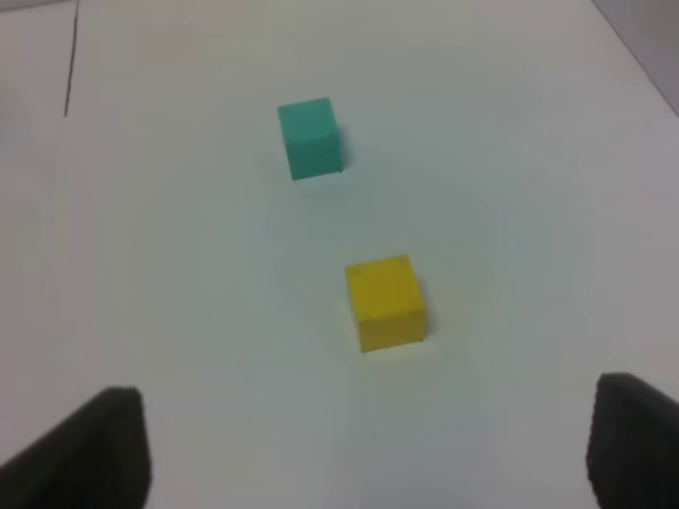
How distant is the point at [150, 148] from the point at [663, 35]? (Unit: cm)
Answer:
42 centimeters
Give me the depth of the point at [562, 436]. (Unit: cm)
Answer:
36 centimeters
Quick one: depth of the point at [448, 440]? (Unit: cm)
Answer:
36 centimeters
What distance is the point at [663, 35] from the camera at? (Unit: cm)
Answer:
52 centimeters
